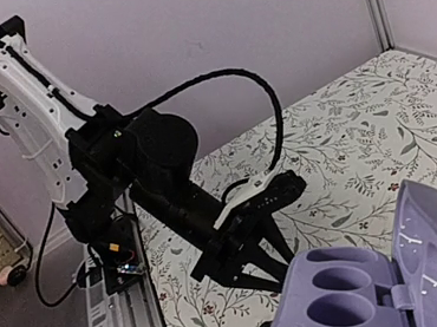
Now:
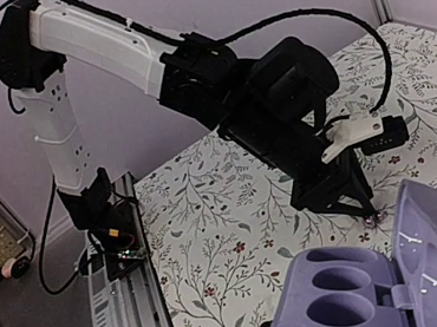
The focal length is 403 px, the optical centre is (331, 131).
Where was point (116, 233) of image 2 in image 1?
[116, 247]
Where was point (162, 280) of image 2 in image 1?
[161, 296]
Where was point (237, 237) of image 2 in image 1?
hidden
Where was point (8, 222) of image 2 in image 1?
[6, 230]
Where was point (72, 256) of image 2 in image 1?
[70, 268]
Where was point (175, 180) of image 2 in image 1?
hidden
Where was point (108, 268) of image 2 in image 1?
[106, 282]
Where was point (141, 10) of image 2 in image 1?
[148, 27]
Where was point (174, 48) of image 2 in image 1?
moved
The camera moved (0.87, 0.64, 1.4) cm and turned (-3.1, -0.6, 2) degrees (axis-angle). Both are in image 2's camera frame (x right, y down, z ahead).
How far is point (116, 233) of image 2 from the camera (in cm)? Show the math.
Same point in image 1: (116, 247)
Lens distortion: too large to triangulate
Depth ≈ 58.4 cm
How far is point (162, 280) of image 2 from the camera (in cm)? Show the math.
Same point in image 1: (161, 296)
Lens distortion: too large to triangulate
Depth ≈ 52.2 cm
